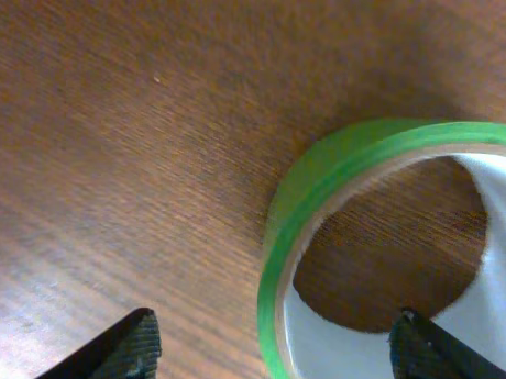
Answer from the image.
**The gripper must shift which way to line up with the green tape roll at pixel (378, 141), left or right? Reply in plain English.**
In this image, the green tape roll at pixel (378, 141) sits on the gripper's right.

